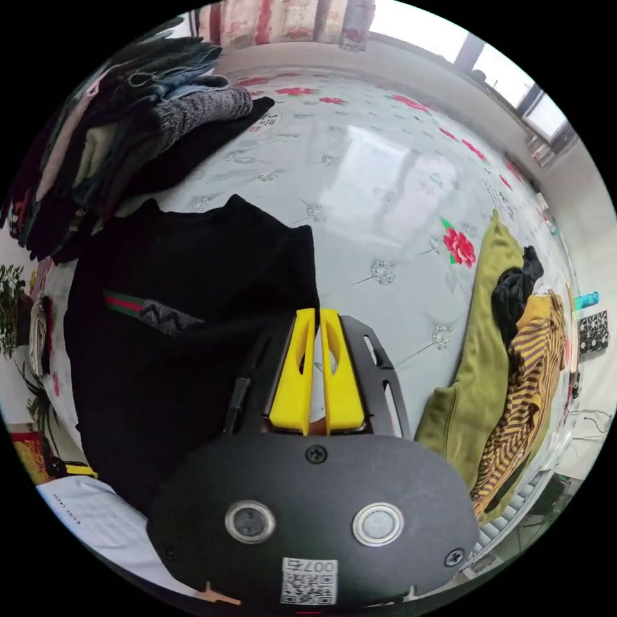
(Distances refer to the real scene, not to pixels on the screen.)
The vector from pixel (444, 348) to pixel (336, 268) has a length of 0.18 m.
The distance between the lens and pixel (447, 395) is 0.16 m.
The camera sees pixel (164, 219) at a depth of 0.22 m.
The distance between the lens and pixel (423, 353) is 0.20 m.
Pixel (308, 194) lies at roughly 0.23 m from the camera.
